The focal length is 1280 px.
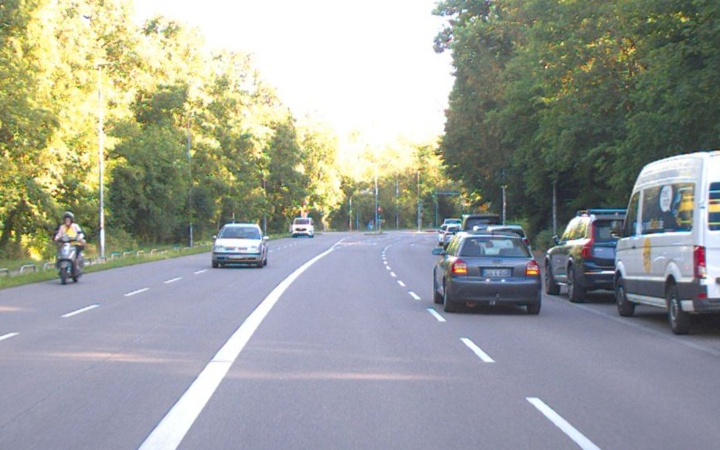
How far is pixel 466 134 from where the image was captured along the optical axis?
68.2 meters

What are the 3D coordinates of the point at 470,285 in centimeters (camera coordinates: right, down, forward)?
(184, 96, 2153)

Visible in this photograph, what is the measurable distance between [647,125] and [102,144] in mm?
29604

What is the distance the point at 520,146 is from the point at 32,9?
21.8 m

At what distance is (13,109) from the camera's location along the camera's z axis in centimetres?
4374

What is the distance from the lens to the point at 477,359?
47.5 ft

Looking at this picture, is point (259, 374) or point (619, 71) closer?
point (259, 374)

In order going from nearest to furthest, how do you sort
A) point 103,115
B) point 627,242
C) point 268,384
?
point 268,384
point 627,242
point 103,115

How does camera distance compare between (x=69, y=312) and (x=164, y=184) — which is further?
(x=164, y=184)

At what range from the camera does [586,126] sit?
42.8 meters

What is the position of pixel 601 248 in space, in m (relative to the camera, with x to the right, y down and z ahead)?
(4.86, 0.44, 25.77)

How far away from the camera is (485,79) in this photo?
66776mm

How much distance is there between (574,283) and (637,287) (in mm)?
4849

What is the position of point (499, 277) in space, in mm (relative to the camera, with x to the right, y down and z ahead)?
(2334, 827, 21473)

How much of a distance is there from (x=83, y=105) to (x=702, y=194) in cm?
4741

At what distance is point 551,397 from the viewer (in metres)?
11.4

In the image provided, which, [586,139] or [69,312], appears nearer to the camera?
[69,312]

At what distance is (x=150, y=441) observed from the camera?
347 inches

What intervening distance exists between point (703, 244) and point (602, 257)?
7.96 m

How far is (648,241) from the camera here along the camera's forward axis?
815 inches

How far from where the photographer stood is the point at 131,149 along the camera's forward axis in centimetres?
7287

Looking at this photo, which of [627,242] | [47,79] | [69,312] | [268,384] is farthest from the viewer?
[47,79]

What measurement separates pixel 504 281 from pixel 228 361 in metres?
8.47
